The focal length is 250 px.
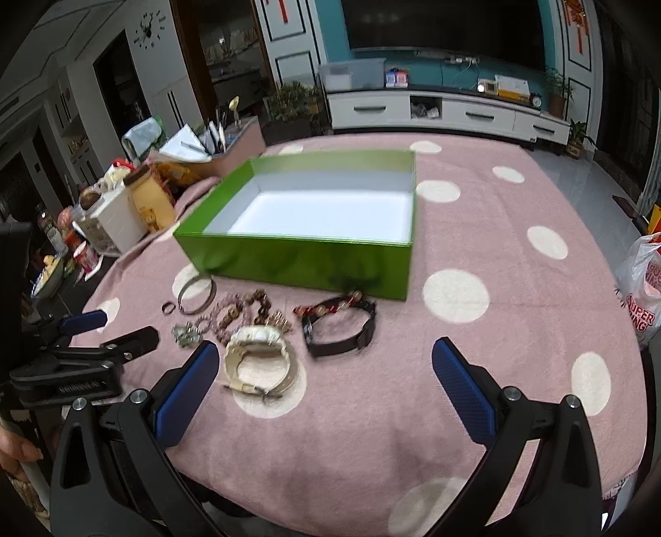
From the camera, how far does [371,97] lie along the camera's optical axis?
4.913 ft

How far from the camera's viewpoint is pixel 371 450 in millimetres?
154

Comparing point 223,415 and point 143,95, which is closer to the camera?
point 223,415

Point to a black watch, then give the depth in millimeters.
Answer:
(338, 330), 233 millimeters

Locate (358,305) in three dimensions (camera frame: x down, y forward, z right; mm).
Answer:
(35, 237, 30)

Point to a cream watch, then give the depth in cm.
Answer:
(260, 359), 22.4 cm

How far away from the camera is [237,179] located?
14.94 inches

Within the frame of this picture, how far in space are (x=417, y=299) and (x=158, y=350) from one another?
301 mm

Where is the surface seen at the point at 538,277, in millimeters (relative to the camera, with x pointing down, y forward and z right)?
(11, 222, 248)

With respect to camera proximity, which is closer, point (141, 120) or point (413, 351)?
point (413, 351)

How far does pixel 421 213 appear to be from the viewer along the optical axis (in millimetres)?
331

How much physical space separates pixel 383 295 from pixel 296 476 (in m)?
0.183

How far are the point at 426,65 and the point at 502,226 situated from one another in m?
1.993

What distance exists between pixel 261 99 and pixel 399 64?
8.417 ft

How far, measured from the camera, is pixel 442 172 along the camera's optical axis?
40.6cm

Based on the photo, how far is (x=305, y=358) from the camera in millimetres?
219

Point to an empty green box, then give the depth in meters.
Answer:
(289, 260), 0.243 meters

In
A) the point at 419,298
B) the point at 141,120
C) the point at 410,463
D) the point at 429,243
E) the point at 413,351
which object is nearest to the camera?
the point at 410,463

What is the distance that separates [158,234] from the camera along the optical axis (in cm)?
41.9

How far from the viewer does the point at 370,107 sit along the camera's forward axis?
1561mm

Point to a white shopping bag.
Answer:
(642, 285)
